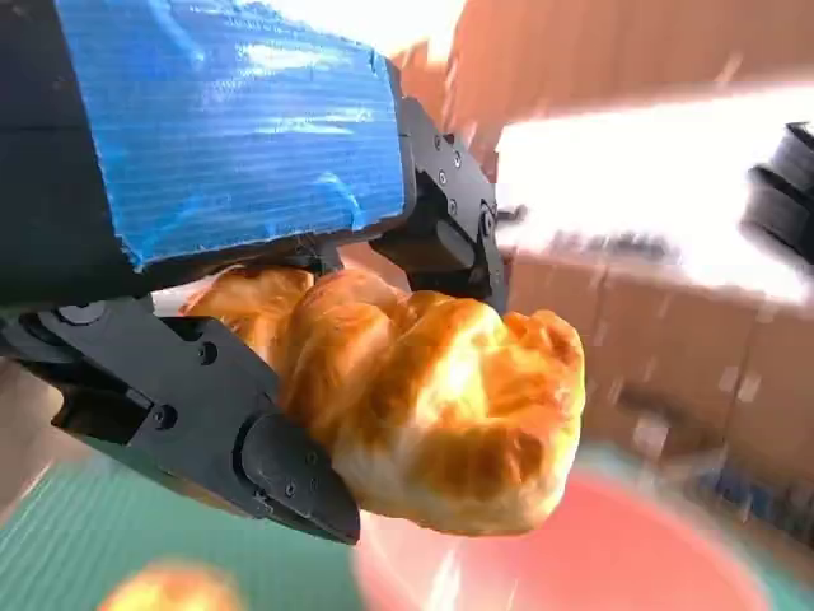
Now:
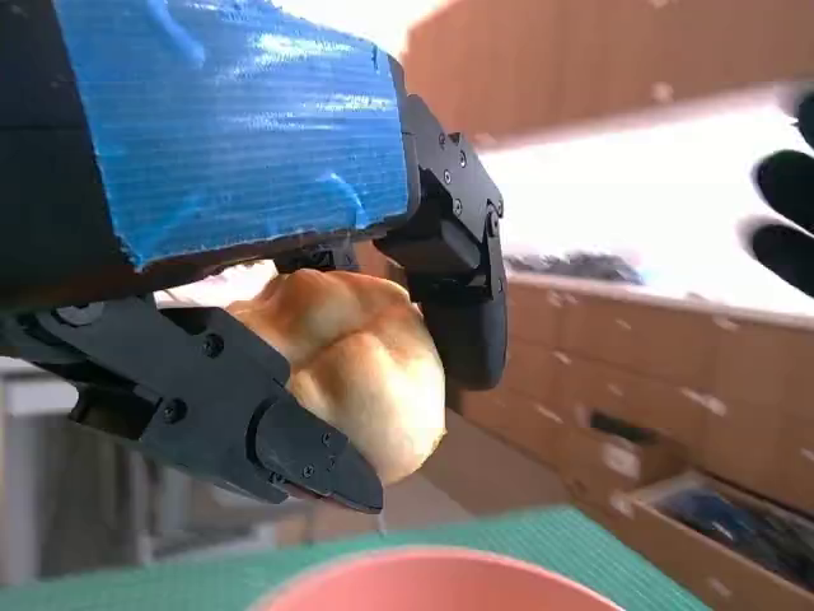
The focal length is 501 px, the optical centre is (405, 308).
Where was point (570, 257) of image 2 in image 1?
[618, 237]
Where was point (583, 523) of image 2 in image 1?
[613, 471]
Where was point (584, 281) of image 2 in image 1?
[627, 263]
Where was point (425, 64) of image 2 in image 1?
[482, 35]
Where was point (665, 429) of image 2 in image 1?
[696, 413]
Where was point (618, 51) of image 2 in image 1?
[681, 30]
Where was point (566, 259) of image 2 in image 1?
[614, 238]
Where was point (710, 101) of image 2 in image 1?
[774, 85]
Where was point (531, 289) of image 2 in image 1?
[570, 270]
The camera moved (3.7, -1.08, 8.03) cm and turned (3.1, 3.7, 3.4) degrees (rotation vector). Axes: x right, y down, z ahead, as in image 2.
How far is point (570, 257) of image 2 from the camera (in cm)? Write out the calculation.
Same point in image 1: (618, 237)
Lens distortion: small
Corrected for the turn = (618, 237) rotated by (-3.1, -3.7, -3.4) degrees = (576, 255)
Disparity in x = 576 - 570 = 6 px, too small to triangulate
Depth by eye ≈ 253.4 cm
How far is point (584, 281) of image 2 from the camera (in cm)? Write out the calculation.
Same point in image 1: (627, 263)
Lens distortion: small
Corrected for the turn = (627, 263) rotated by (-3.1, -3.7, -3.4) degrees = (586, 279)
Disparity in x = 586 - 584 = 2 px, too small to triangulate
Depth by eye ≈ 229.3 cm
